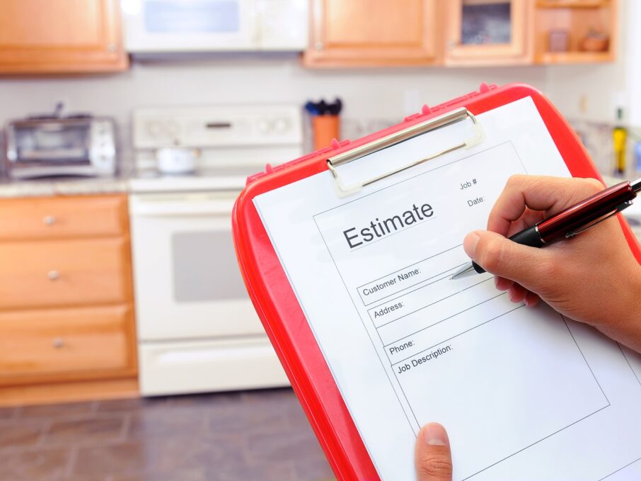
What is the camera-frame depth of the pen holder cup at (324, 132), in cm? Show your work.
Edges: (319, 115), (319, 150)
True span parallel to the image plane ≈ 16.7 cm
Span in pixels = 150 − 115 = 35 px
Focal length ≈ 730 px
Depth = focal length × true span / span in pixels = 730 × 16.7 / 35 = 348.3 cm
